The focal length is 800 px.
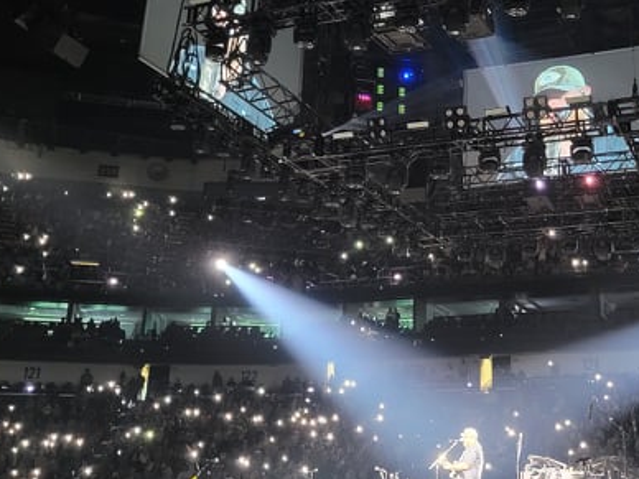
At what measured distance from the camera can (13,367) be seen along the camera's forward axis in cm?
3169

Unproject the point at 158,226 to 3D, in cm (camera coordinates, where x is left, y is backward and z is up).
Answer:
(515, -2728, 48)

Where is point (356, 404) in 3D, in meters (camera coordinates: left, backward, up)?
(-1.37, -28.87, -5.77)

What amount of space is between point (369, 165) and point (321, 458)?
986 cm

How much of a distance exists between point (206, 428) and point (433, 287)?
1194cm

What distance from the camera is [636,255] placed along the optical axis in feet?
77.8

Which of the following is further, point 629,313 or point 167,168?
point 167,168

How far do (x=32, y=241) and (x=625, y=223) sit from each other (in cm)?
2162

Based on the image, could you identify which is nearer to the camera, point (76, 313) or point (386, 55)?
point (386, 55)

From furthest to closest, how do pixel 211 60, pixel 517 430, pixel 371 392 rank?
pixel 371 392 > pixel 517 430 > pixel 211 60

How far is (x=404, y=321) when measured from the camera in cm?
3498

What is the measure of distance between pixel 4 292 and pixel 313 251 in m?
12.6

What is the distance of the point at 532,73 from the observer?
50.9 ft

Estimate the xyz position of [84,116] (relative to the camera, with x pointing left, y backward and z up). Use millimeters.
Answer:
(8999, -32569, 4858)

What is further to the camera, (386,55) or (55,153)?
(55,153)

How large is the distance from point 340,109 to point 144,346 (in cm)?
1736

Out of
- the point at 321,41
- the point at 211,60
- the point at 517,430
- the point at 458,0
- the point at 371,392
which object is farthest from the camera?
the point at 371,392

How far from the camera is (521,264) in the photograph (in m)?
24.9

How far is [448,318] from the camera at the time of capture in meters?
30.8

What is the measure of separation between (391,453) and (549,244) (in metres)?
8.43

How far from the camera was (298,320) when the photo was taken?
3265 centimetres

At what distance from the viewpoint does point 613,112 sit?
12895mm

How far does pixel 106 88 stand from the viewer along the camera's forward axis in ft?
103
